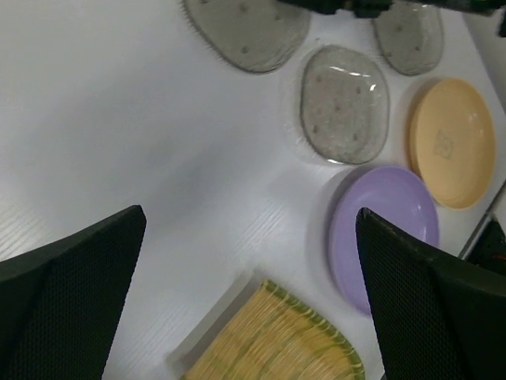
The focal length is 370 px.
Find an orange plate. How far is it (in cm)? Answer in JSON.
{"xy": [453, 141], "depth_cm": 57.5}
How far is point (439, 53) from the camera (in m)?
0.565
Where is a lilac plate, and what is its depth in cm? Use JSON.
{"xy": [394, 196], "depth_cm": 49.7}
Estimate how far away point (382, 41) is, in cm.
50.5
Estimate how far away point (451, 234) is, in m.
0.574
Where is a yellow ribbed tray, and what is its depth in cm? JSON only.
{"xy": [276, 346], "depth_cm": 39.8}
